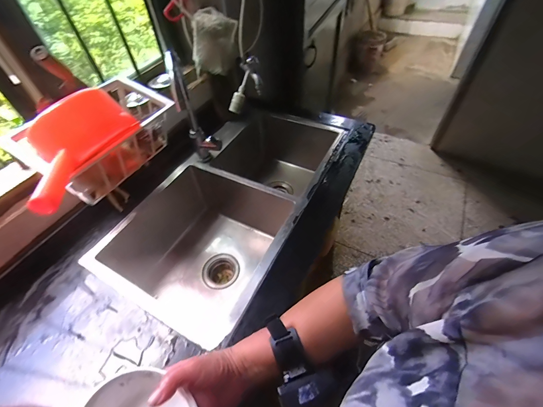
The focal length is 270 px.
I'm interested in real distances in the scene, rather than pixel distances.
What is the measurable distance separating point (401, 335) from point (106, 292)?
0.57m

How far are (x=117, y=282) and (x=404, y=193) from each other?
1.55m

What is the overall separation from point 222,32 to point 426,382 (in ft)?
2.73

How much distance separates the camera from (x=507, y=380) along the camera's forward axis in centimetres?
15.6

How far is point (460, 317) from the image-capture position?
0.18 metres

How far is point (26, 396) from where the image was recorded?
45.2cm

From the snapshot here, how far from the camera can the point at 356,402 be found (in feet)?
0.71

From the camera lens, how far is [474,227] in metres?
1.45

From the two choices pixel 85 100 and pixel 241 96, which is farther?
pixel 241 96

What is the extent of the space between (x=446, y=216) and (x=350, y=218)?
0.50m

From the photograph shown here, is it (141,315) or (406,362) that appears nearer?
(406,362)

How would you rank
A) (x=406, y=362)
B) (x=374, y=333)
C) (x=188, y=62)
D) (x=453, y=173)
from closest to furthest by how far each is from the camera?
(x=406, y=362) < (x=374, y=333) < (x=188, y=62) < (x=453, y=173)

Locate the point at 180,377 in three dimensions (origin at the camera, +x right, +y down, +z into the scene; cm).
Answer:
(-10.0, 19.0, 29.6)

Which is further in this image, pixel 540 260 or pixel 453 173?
pixel 453 173

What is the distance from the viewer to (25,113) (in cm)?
59.1

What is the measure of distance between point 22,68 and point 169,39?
41.0 centimetres

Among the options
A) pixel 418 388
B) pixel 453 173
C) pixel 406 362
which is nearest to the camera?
pixel 418 388

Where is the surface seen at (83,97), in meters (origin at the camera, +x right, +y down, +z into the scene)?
(-0.357, -0.202, 0.495)

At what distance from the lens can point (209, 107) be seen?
92.7cm

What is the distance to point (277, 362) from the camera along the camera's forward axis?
1.078ft

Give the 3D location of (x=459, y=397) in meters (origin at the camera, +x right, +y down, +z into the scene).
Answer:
(0.112, 0.116, 0.169)

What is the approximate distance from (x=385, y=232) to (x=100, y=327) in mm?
1333

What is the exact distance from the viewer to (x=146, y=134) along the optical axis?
2.056ft
